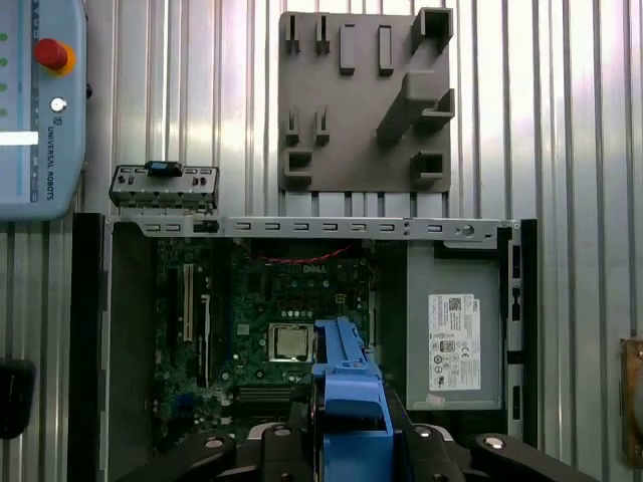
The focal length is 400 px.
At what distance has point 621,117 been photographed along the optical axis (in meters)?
0.501

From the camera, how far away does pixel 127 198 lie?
0.341 meters

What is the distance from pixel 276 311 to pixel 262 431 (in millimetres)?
343

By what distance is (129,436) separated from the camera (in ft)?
1.196

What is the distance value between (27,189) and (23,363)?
0.201 meters

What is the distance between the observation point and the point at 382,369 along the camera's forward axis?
0.429 meters

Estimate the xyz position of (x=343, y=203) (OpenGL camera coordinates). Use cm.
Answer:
(2.6, 5.1, -47.8)

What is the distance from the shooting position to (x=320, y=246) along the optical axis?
12.72 inches

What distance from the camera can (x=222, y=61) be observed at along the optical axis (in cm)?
47.9

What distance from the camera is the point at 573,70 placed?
1.640ft

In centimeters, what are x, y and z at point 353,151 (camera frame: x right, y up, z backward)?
(3.7, 11.3, -47.3)

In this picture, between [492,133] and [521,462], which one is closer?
[521,462]

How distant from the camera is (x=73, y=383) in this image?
11.53 inches

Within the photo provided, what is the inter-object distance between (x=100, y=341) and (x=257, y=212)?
0.745 ft

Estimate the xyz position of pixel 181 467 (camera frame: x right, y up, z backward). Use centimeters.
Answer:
(-3.3, -5.2, -9.3)

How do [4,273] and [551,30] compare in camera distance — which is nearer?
[4,273]

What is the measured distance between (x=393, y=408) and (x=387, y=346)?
280 mm

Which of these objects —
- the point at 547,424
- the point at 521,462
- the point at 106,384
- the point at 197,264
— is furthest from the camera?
the point at 547,424

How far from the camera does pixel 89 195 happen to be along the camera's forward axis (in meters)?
0.467

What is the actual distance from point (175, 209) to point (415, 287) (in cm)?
21.6

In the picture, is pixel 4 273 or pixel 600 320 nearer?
pixel 4 273

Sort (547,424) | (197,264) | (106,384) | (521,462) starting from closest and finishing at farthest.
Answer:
(521,462), (106,384), (197,264), (547,424)

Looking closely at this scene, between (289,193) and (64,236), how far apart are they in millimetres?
271
